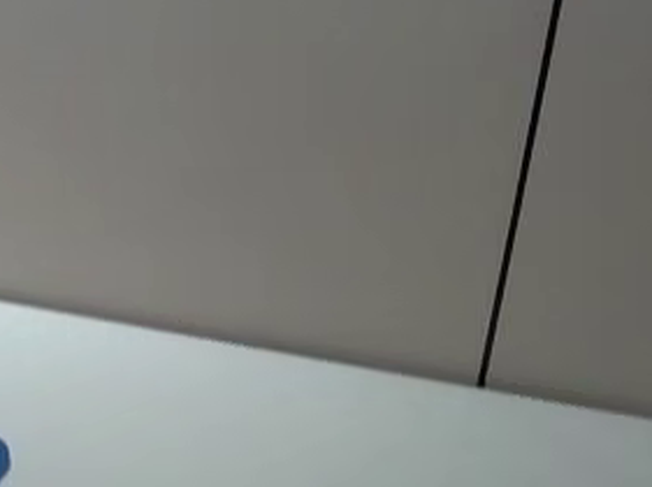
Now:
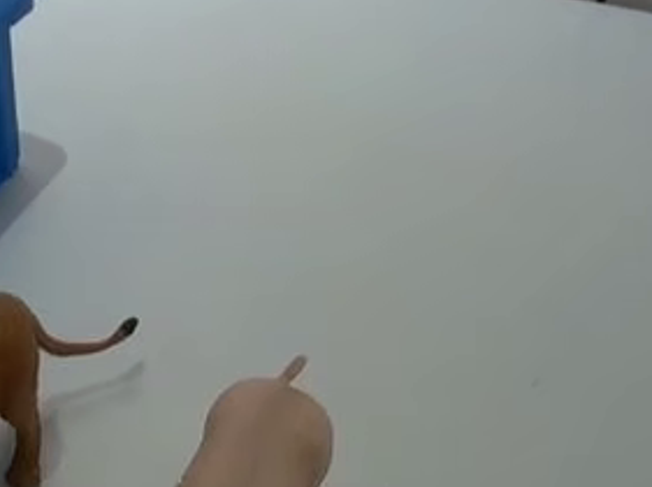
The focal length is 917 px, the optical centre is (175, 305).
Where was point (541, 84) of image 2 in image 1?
[438, 478]
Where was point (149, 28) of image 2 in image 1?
[101, 434]
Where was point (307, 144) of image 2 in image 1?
out of view
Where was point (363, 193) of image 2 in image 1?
out of view
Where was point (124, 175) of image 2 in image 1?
out of view
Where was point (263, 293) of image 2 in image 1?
out of view
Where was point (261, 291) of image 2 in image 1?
out of view
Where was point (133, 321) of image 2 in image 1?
out of view
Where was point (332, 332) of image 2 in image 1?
out of view
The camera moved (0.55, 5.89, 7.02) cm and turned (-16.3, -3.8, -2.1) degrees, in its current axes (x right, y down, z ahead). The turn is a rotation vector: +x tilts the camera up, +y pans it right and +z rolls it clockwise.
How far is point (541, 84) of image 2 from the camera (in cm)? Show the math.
Same point in image 1: (438, 478)
Lens distortion: small
Without the rotation = (438, 478) rotated by (16.3, 3.8, 2.1) degrees = (499, 226)
Parallax in y = 226 - 84 = 142 px
Pixels from centre = 226 - 305 = -79 px
Depth = (focal length * move down - pixels from centre * move ahead) / parallax = (917 * 5.89 - (-79) * 7.02) / 142 = (5401.13 - (-554.58)) / 142 = 5955.71 / 142 = 41.9 cm
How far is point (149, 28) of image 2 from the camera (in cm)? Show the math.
Same point in image 1: (101, 434)
Lens distortion: small
Without the rotation = (101, 434) rotated by (16.3, 3.8, 2.1) degrees = (162, 170)
Parallax in y = 170 - 28 = 142 px
Pixels from centre = 170 - 305 = -135 px
Depth = (focal length * move down - pixels from centre * move ahead) / parallax = (917 * 5.89 - (-135) * 7.02) / 142 = (5401.13 - (-947.7)) / 142 = 6348.83 / 142 = 44.7 cm
